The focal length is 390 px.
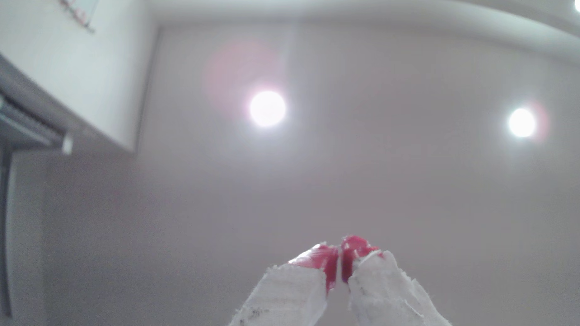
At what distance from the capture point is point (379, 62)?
123.4cm

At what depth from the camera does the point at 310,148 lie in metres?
1.192

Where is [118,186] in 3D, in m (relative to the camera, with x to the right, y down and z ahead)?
(-0.591, 0.077, 1.194)

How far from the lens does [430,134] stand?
1186mm

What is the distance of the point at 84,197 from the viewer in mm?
1193

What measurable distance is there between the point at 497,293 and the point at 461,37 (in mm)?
945

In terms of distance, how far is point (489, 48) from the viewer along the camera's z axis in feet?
4.051

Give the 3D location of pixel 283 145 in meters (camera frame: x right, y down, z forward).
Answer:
(-0.019, -0.055, 1.197)

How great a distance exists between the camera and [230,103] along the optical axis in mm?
1225

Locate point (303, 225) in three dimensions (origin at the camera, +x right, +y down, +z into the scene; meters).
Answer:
(0.039, 0.189, 1.154)

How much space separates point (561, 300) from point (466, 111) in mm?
879

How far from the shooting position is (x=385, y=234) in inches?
44.82

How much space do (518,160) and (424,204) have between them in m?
0.413

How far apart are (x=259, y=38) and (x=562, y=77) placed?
1.266 m

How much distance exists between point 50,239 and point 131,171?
478 mm

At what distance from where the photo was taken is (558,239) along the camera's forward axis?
109.7 cm

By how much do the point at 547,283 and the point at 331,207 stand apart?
0.908 meters

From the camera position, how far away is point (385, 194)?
1.160 metres
